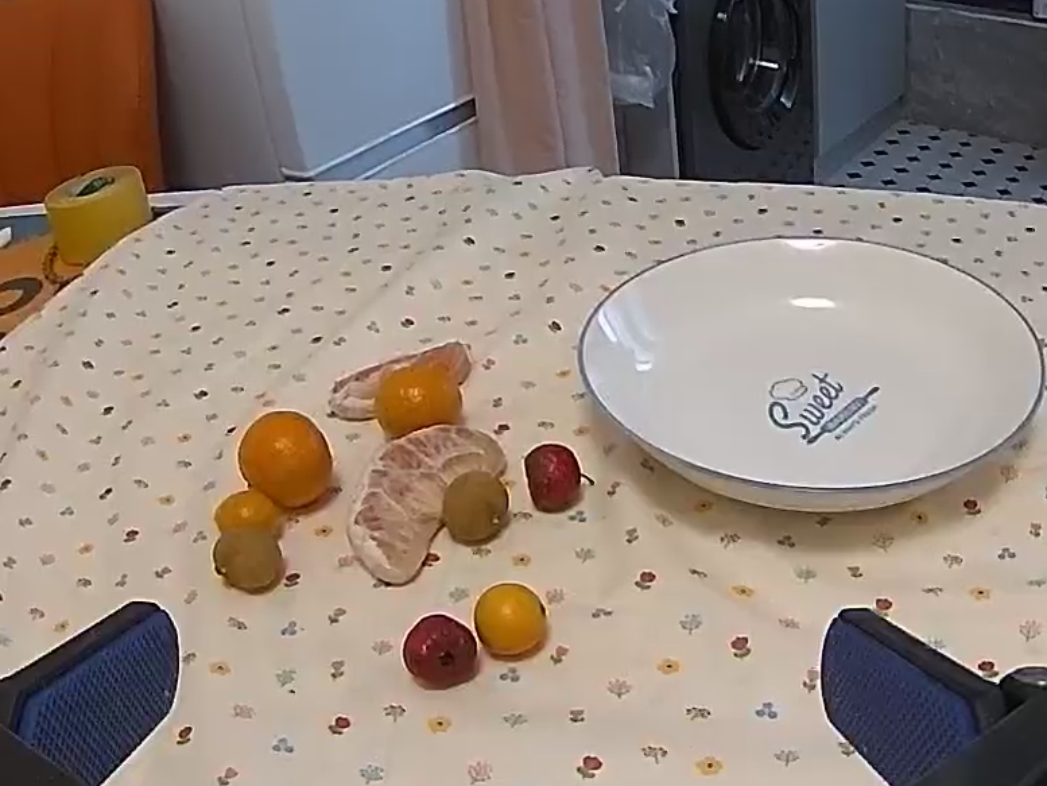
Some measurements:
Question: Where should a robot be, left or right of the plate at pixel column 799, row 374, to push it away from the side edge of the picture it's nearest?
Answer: Right

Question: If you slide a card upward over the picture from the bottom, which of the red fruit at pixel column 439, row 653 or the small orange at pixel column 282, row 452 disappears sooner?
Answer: The red fruit

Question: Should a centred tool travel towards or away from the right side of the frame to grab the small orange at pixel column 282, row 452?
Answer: Away from

